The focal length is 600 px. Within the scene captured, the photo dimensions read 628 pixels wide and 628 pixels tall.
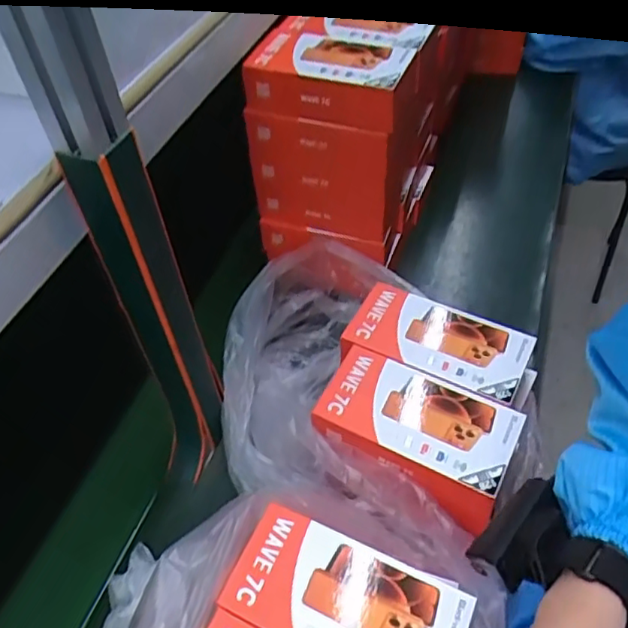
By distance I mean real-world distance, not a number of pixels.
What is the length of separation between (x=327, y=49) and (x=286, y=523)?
562mm

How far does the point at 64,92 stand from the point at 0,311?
161mm

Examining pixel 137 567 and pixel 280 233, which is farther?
pixel 280 233

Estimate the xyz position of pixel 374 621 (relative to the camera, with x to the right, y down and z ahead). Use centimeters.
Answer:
(4.6, 23.2, 45.1)

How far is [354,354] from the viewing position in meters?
0.62

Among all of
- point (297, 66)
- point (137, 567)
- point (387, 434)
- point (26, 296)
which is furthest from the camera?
point (297, 66)

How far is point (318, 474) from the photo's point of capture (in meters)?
0.61

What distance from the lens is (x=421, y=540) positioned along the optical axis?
556 millimetres

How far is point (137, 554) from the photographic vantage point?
25.03 inches

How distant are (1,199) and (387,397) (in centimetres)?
37.2

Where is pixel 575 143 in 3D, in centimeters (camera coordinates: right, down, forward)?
(58.1, -38.0, 132.7)

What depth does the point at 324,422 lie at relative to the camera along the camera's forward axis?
576 mm

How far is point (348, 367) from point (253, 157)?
35.4 cm

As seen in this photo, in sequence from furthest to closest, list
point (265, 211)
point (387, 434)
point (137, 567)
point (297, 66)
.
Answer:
1. point (265, 211)
2. point (297, 66)
3. point (137, 567)
4. point (387, 434)

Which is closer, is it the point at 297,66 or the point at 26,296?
the point at 26,296

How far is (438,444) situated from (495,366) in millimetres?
106

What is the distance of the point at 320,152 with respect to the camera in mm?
764

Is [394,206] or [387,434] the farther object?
[394,206]

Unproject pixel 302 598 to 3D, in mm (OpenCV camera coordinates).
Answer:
(-9, 221, 465)

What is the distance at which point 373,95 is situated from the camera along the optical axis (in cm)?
66.8

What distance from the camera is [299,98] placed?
0.72 m

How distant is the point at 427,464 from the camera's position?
1.747ft

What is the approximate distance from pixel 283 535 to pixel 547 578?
21.6 cm
